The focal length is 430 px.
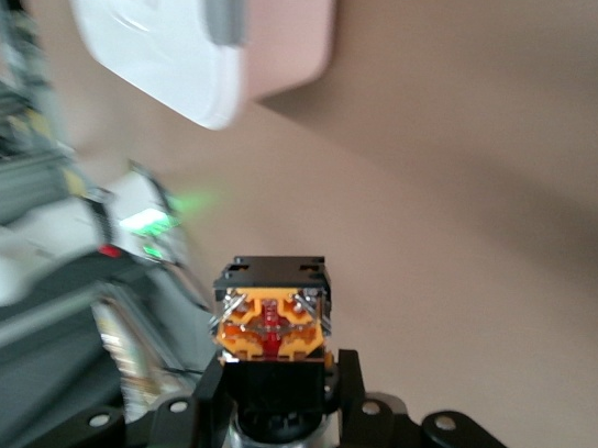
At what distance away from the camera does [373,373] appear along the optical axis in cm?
60.0

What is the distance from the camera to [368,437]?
4.09 inches

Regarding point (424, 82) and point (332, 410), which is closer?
point (332, 410)

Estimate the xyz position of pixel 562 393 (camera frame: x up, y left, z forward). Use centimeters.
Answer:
(-15.8, -24.4, 38.3)

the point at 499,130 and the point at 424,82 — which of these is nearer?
the point at 499,130

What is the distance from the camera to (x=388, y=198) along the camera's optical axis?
462 millimetres

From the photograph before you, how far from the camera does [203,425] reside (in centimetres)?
12.2

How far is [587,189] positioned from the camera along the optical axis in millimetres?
308

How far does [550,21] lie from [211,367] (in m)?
0.316

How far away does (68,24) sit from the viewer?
1.050m

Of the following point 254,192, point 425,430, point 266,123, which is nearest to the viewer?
point 425,430

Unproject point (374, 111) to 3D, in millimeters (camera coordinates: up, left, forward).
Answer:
(116, -78, 435)

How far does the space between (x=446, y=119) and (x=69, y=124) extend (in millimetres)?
1340

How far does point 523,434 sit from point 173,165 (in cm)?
74.0

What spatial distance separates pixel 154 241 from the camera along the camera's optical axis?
1013 millimetres

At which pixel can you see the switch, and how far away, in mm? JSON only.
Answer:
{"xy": [270, 323], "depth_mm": 125}

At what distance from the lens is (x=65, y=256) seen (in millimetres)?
867

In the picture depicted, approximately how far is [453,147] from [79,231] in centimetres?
78.0
